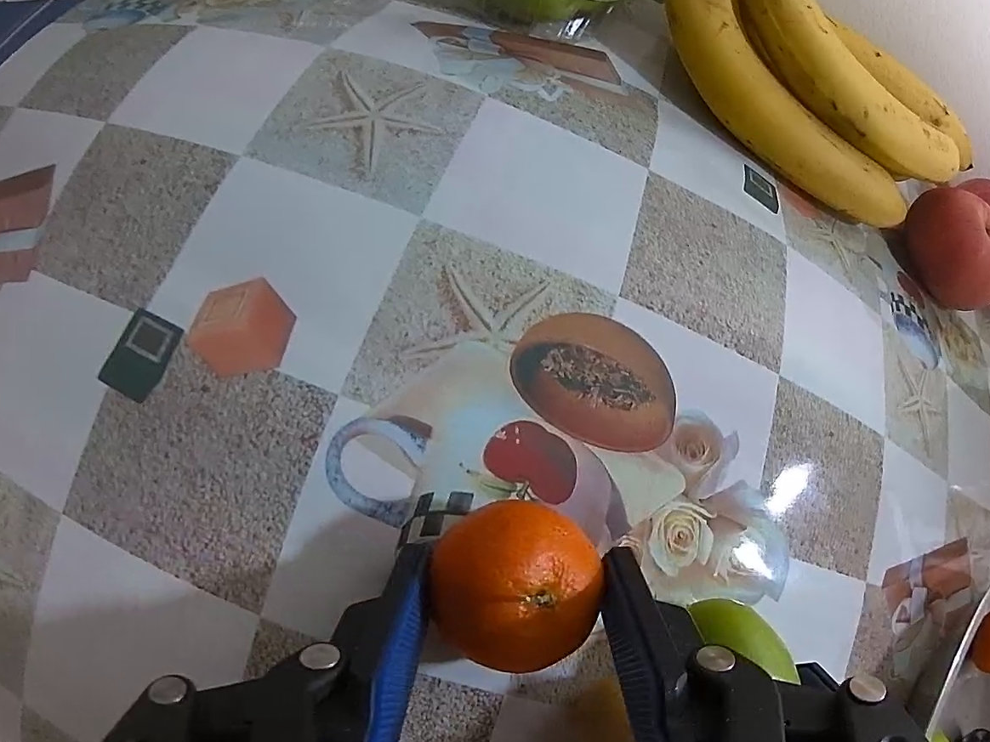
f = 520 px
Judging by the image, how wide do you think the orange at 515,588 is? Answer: I'd estimate 36mm.
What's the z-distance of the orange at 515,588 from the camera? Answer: The orange at 515,588 sits about 99mm away.
